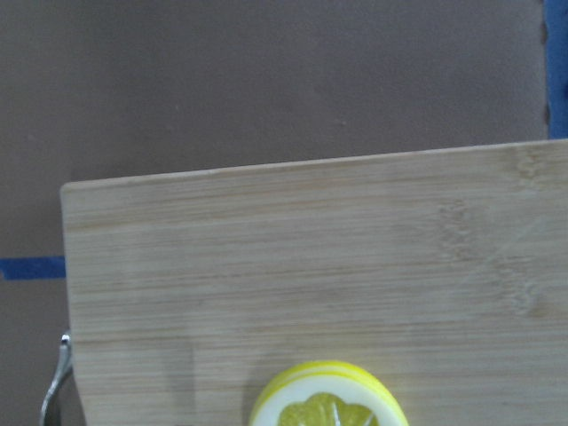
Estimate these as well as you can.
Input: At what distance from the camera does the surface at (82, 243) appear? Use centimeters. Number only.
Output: 17.0
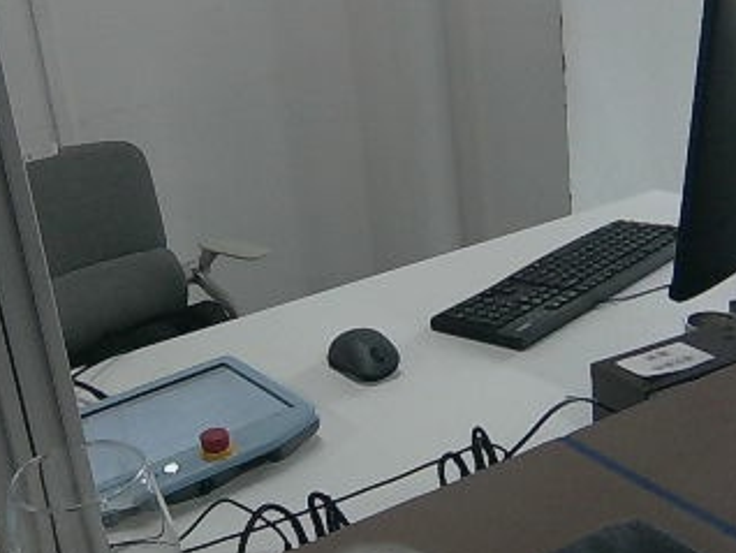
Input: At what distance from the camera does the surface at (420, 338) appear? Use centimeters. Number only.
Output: 136.3
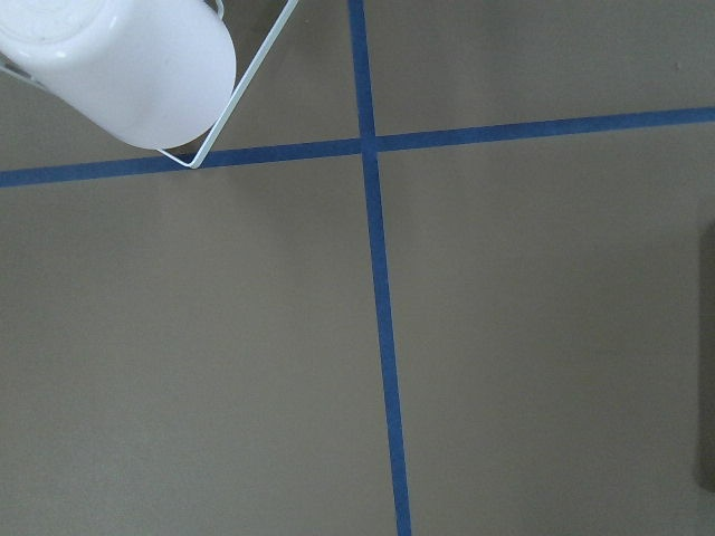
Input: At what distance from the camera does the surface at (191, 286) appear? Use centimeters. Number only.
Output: 34.1
